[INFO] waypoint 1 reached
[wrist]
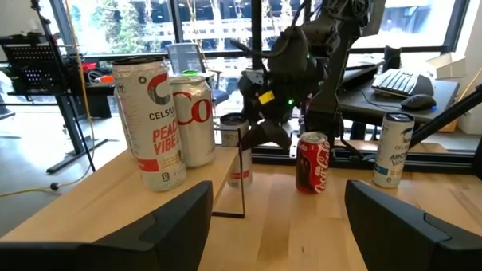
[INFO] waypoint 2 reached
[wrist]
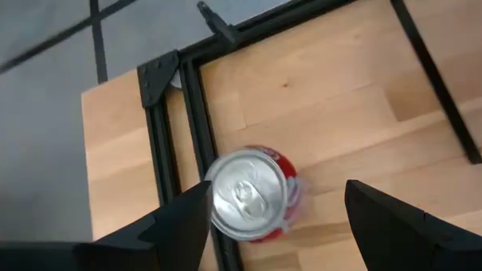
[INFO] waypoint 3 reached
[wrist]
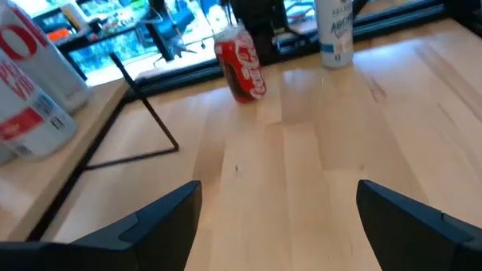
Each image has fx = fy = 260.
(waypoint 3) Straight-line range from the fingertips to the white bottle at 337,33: 39.2 centimeters.
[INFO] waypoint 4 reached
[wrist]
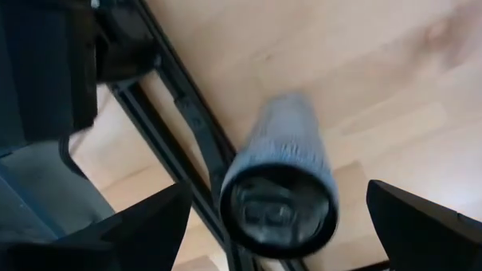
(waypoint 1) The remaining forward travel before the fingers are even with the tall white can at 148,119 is 17.6 centimeters.
